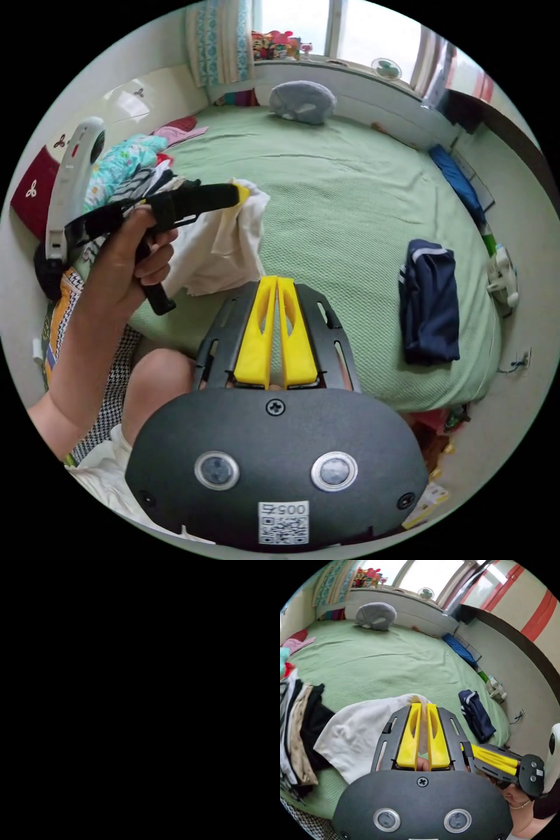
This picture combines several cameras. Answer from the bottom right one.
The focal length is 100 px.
So how far away from us is point x=407, y=631 in this picture?
~1096 mm
What depth would a depth sensor at the camera report for point x=394, y=631?
~959 mm
Quick sanity check: point x=371, y=653 more than 1000 mm out from the camera? Answer yes or no.
No
At what distance from the camera does point x=367, y=634 appear?
~711 mm
